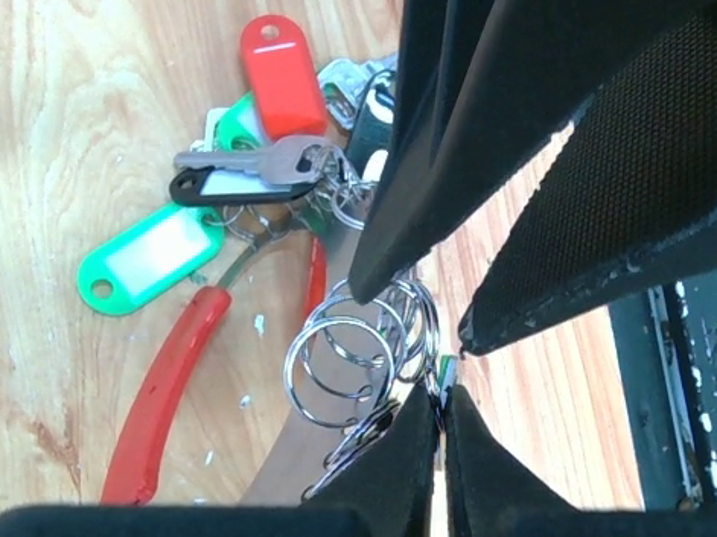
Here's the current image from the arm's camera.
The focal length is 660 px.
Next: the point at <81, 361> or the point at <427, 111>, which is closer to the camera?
point at <427, 111>

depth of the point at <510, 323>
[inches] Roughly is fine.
5

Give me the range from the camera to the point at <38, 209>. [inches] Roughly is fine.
9

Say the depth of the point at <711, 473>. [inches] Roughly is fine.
10

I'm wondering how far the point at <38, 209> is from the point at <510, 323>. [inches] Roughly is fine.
7

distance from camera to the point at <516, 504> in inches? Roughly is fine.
3

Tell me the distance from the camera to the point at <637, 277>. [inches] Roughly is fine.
4

